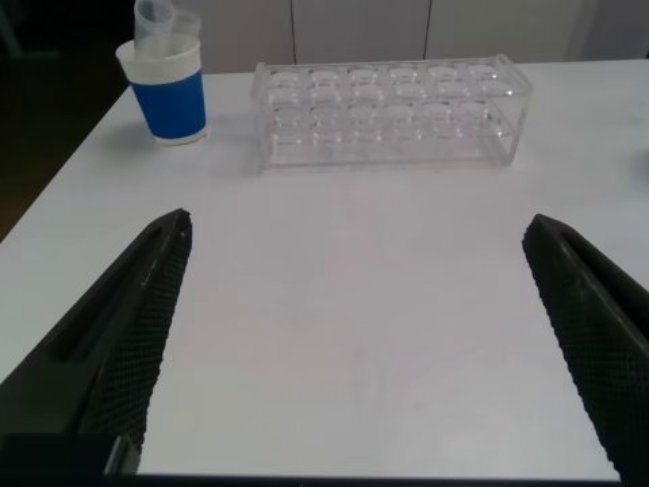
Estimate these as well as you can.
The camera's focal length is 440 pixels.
The distance between the lens and point (318, 118) is 384 millimeters.
In this photo, of point (586, 188) and point (476, 280), the one closer to the camera is point (476, 280).
Measured from the camera, point (257, 192) is 386 millimeters away.
Measured point to point, point (181, 463) and point (586, 188) are 370 millimeters apart.
Along the camera's viewing axis, point (181, 463) is 219 millimeters out.
Of point (34, 323) and point (126, 317), the one with the larger depth is point (34, 323).
As the crow flies, point (34, 323) to point (476, 280) is 299 millimeters.
